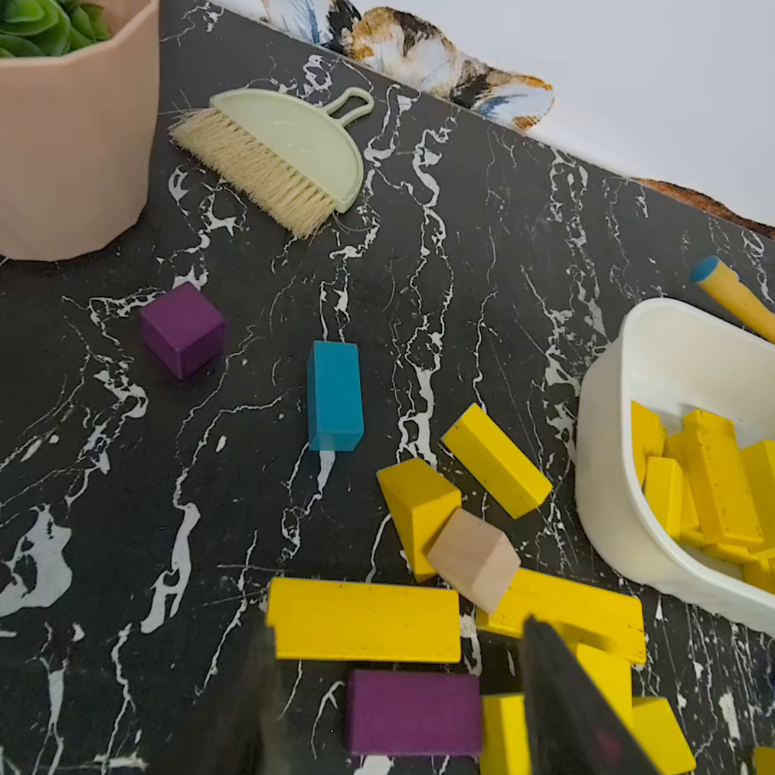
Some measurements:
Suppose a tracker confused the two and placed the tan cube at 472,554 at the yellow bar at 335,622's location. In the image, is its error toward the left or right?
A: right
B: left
B
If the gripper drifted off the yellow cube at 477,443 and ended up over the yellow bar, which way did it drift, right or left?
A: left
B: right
A
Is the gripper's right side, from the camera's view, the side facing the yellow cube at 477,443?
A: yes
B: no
A
